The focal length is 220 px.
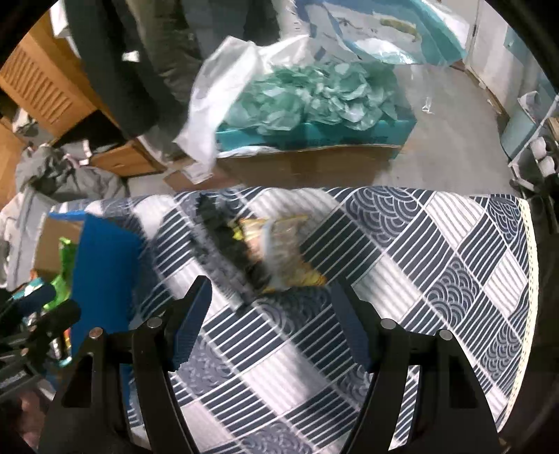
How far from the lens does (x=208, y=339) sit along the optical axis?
22.5 centimetres

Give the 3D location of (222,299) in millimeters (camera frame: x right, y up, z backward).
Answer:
(-57, -87, -240)

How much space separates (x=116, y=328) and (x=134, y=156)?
27.50 inches

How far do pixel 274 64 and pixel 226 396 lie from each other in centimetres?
52.5

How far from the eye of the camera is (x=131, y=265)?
10.73 inches

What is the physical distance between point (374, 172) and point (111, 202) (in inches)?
22.08

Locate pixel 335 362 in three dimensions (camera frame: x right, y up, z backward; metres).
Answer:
(0.072, -0.153, -0.198)

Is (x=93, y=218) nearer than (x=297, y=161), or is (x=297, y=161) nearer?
(x=93, y=218)

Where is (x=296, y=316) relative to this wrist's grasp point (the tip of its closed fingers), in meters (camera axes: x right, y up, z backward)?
(0.027, -0.064, -0.095)

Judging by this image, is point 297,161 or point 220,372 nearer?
point 220,372

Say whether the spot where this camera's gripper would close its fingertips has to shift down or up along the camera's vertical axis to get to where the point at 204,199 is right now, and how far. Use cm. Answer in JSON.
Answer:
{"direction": "up", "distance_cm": 6.3}

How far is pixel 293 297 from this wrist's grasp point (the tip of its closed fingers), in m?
0.11

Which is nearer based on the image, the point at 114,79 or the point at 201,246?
the point at 201,246

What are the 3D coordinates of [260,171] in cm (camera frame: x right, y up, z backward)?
(-2.1, 11.0, -42.6)

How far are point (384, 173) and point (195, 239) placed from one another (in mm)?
653

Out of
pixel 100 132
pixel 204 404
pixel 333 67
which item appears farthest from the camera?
pixel 100 132

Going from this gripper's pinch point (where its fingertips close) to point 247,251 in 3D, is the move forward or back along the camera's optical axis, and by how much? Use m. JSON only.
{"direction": "forward", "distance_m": 0.062}

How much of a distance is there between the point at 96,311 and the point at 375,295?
0.34m

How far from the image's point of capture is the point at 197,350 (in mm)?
221

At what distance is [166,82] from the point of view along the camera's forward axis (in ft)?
1.00

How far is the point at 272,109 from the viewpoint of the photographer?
235 mm

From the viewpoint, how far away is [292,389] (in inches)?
7.65

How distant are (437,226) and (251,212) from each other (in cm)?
22.9

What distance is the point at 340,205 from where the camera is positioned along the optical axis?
231mm

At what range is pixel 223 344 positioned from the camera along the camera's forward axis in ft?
0.73

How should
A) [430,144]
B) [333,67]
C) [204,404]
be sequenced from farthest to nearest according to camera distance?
[430,144] → [333,67] → [204,404]

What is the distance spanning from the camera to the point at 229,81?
12.00 inches
